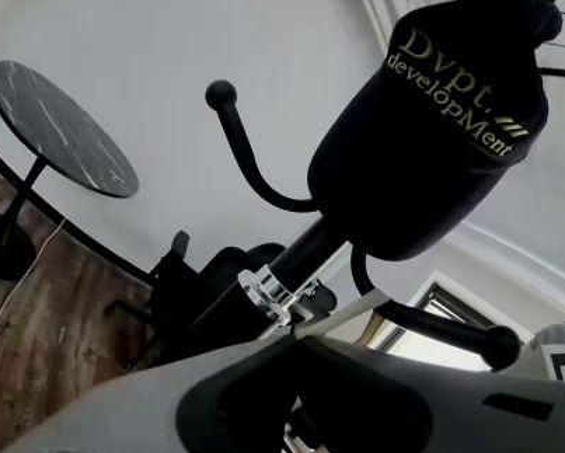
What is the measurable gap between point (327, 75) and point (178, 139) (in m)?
1.23

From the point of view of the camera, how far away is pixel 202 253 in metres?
1.67

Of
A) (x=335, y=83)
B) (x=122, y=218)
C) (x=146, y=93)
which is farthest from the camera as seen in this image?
(x=335, y=83)

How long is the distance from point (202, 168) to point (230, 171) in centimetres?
20.0

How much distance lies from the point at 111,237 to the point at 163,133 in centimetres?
78.2

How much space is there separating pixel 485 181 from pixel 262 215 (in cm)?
171.9

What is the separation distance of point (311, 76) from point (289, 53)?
0.808 feet

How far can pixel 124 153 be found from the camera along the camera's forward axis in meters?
1.08

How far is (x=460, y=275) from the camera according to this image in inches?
54.53

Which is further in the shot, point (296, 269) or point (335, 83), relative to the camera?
point (335, 83)

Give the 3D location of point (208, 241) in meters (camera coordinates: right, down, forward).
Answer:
(-0.593, 0.121, 1.645)

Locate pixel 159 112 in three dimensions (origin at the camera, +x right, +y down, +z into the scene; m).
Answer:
(-0.735, -0.674, 1.087)

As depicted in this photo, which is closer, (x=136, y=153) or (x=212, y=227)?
(x=136, y=153)

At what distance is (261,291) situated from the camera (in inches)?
5.97

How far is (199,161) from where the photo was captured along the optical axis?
1.34 m

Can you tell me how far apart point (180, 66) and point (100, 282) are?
145.2 cm

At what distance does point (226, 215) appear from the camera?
5.327 feet

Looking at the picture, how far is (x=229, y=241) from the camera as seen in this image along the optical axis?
68.71 inches

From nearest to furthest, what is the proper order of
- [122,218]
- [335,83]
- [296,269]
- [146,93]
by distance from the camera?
[296,269]
[146,93]
[122,218]
[335,83]

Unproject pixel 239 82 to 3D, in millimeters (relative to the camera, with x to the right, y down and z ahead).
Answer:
(-292, -945, 1231)

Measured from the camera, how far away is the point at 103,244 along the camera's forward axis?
4.050 ft

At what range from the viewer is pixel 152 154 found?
1.17 m

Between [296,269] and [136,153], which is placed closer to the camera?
[296,269]
